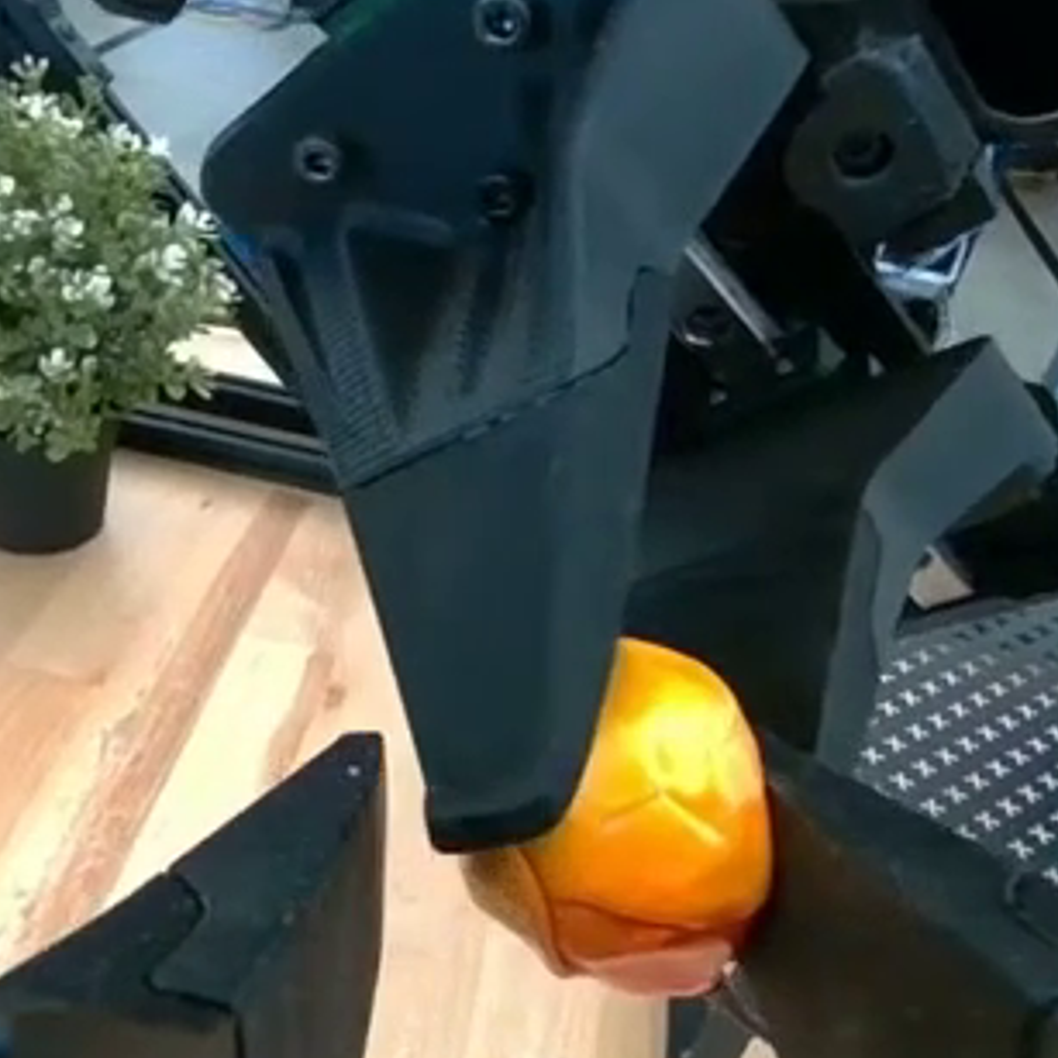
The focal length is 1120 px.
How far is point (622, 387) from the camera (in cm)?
9.6
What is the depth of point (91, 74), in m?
0.490
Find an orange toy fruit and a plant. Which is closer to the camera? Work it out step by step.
Orange toy fruit: at (628, 890), depth ≈ 8.8 cm
Plant: at (1, 287), depth ≈ 43.9 cm
Compare the depths: 8.8 < 43.9
Answer: orange toy fruit
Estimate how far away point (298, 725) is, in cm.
49.7
